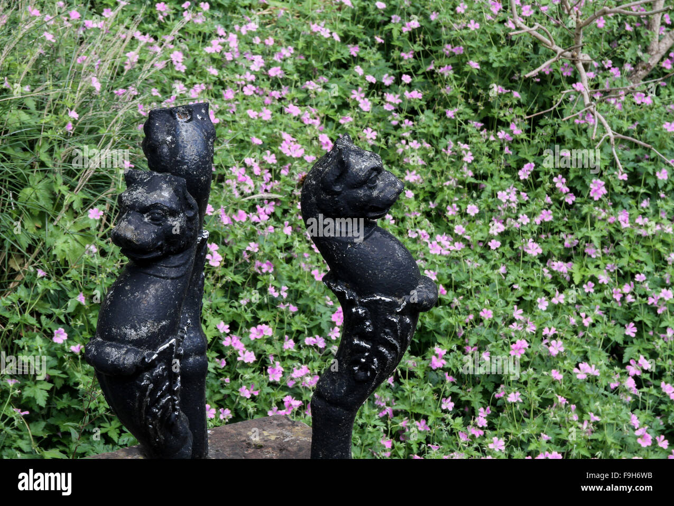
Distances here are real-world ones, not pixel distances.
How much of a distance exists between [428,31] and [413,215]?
6.81ft

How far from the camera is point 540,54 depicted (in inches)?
233

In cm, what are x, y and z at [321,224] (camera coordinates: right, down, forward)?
(-4, -8, 221)

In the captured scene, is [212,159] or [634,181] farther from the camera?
[634,181]

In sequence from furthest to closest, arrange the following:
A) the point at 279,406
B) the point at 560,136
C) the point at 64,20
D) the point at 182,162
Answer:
the point at 560,136 → the point at 64,20 → the point at 279,406 → the point at 182,162

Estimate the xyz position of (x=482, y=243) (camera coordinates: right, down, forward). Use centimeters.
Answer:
(90, -6, 482)

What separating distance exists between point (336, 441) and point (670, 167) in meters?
4.16

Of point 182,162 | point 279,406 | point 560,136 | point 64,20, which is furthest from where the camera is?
point 560,136

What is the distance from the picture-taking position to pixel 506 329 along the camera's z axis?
401 cm

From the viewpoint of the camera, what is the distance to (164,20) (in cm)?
563

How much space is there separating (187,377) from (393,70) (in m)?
3.87

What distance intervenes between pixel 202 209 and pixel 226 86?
10.1 ft

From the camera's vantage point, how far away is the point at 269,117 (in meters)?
4.91

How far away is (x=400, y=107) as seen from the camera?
5.74 m

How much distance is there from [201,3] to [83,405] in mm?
3493

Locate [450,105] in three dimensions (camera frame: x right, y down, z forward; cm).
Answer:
(82, -107, 568)

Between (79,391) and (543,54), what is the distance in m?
4.20

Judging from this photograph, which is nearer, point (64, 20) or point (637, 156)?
point (64, 20)

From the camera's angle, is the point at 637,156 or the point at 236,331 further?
the point at 637,156

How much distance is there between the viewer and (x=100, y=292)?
354 centimetres

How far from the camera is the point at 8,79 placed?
4.22 metres

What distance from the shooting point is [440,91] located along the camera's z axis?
5.68 metres

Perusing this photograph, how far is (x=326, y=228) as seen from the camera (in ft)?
7.29
